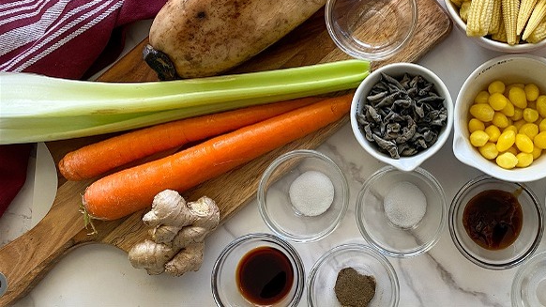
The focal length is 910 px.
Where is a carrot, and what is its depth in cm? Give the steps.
Pixel: (205, 159)
Edges: (85, 207), (350, 102)
Apparent span = sqrt((350 - 85)^2 + (207 - 102)^2) = 285 px
Physical span: about 21.5 cm
Distance from the camera = focal length * physical span / apparent span = 910 * 21.5 / 285 = 68.6 cm
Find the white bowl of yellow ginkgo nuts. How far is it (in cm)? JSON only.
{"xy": [517, 118], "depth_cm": 66.7}
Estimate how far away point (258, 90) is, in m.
0.684
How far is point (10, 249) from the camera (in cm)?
69.5
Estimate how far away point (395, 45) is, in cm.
68.0
